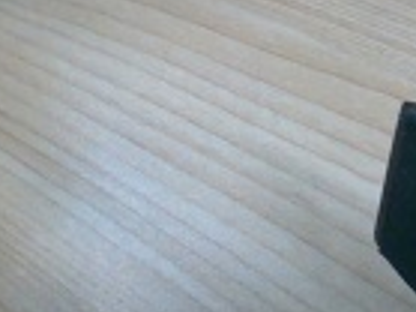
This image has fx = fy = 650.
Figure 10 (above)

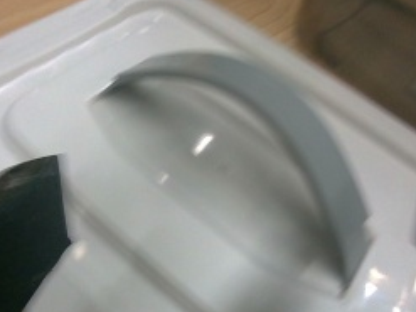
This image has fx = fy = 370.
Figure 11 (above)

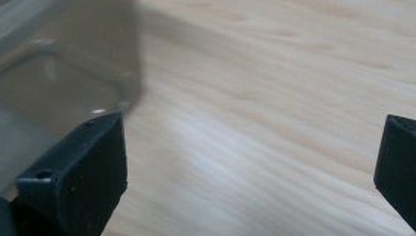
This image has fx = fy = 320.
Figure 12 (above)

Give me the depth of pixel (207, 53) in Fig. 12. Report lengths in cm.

27.2cm.

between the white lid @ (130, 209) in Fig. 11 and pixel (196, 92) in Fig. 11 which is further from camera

Pixel (196, 92) in Fig. 11.

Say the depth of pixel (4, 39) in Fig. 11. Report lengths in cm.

17.9cm.

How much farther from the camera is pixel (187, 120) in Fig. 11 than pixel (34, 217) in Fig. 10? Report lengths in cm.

3.4cm.

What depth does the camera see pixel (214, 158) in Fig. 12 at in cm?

20.6cm.

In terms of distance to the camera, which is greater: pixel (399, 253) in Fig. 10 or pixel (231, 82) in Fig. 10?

Pixel (231, 82) in Fig. 10.

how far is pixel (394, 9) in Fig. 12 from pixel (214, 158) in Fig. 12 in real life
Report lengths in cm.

25.7cm.

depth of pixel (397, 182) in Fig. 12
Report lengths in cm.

8.0cm.

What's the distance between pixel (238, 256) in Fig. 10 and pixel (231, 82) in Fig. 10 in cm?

4.8cm.

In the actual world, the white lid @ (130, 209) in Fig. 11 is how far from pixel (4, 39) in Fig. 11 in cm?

11.1cm.

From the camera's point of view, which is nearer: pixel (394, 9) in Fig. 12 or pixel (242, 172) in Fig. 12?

Pixel (242, 172) in Fig. 12.

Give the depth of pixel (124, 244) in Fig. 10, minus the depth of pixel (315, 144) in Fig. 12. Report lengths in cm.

-7.4cm.

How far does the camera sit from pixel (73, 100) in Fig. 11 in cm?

16.8cm.

